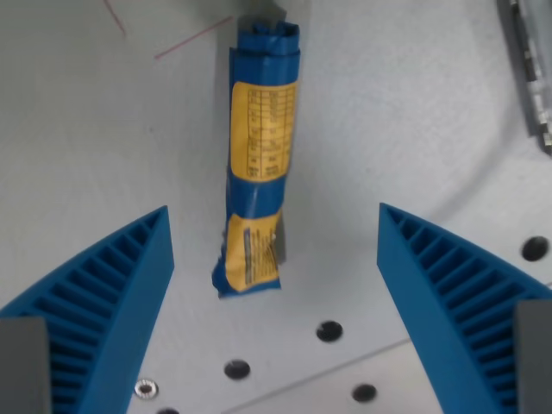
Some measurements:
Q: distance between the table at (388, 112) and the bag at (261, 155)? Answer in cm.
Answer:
8.1 cm.
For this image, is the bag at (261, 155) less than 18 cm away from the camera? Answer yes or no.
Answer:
No.
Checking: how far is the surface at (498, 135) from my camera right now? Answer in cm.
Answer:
29.9 cm.
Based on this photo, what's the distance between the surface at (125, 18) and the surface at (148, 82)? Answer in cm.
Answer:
3.3 cm.
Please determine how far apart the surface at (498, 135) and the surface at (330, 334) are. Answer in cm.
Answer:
16.6 cm.
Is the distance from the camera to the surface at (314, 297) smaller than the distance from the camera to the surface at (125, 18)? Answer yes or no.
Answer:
No.
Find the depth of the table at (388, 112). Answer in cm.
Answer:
29.1 cm.
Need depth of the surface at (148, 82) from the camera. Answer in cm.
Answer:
27.9 cm.
